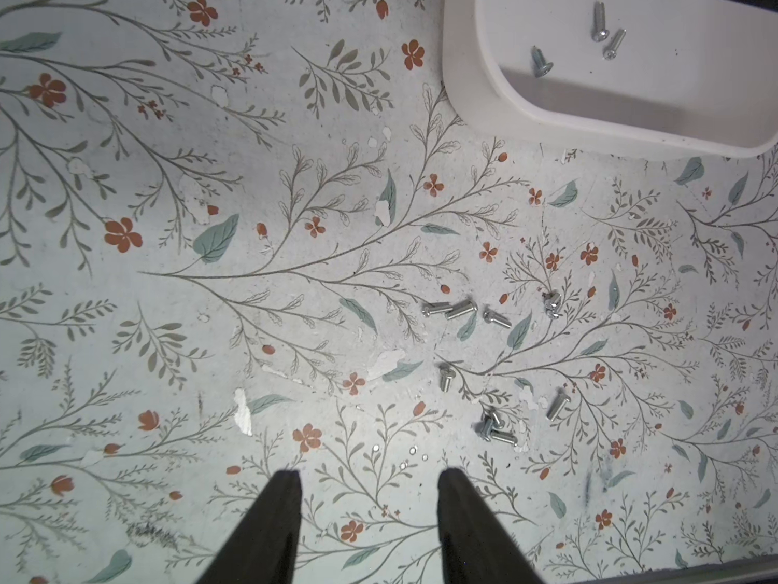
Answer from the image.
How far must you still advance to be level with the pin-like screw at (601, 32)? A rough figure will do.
24 centimeters
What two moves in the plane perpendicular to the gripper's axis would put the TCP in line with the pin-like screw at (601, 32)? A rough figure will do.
right 16 centimeters, up 13 centimeters
